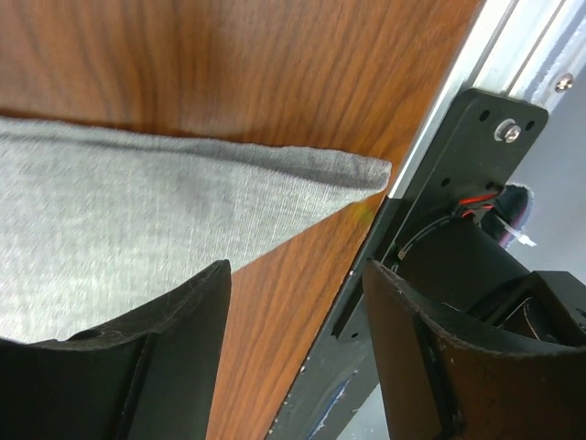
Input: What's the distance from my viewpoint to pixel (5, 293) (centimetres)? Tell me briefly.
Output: The z-distance from the camera to pixel (5, 293) is 15.1 centimetres.
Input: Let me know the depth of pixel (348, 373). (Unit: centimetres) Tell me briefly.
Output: Pixel (348, 373) sits 34.2 centimetres from the camera.
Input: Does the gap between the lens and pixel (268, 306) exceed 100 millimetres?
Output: yes
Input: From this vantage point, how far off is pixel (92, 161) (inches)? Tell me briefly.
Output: Relative to the camera, pixel (92, 161) sits at a depth of 5.2 inches.
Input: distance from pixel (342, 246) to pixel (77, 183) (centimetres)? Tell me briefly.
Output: distance from pixel (342, 246) to pixel (77, 183) is roughly 14.5 centimetres
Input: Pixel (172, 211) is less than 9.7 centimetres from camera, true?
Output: no
